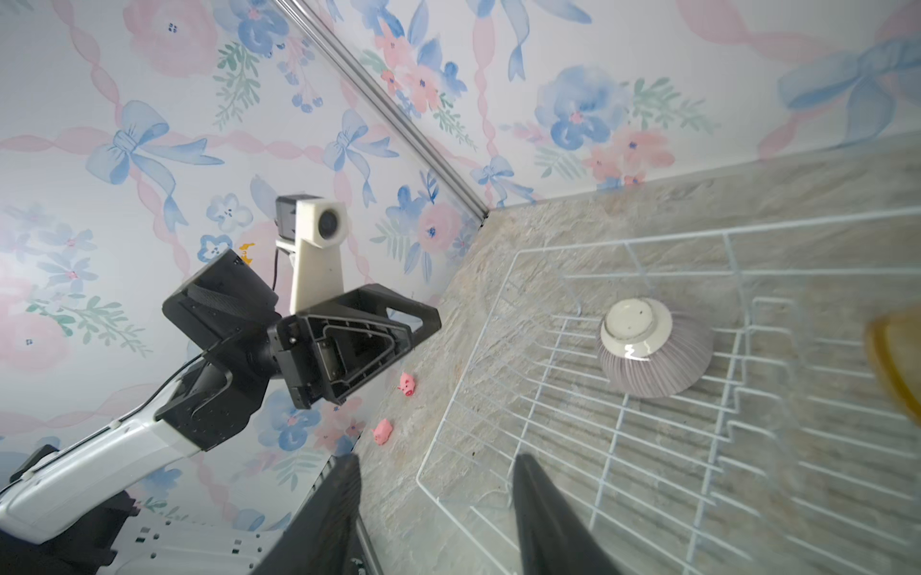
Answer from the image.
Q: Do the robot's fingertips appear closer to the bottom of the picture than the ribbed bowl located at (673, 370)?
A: Yes.
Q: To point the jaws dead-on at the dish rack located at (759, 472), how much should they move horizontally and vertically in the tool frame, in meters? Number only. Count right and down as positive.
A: 0.275, 0.165
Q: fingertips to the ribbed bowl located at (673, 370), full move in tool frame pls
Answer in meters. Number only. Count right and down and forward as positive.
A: 0.236, 0.123, 0.184
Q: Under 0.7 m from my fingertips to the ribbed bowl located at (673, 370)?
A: Yes.
